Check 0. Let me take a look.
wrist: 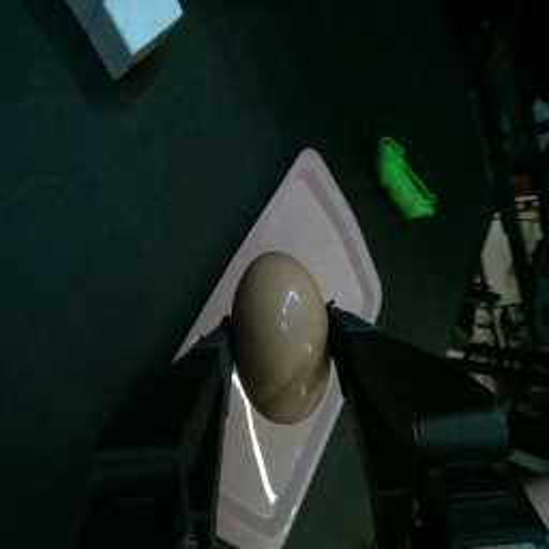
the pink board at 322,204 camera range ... 0.318 m.
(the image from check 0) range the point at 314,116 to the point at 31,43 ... 0.216 m.
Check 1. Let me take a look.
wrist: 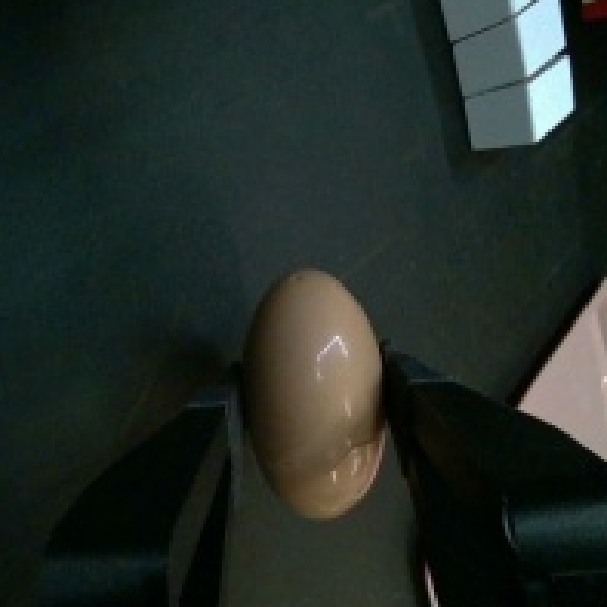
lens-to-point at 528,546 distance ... 0.072 m.
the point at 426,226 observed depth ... 0.220 m.
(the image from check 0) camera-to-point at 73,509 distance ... 0.188 m.
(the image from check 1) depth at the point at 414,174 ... 0.214 m.
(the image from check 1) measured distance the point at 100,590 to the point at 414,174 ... 0.180 m.
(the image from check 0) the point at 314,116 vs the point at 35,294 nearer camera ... The point at 35,294.
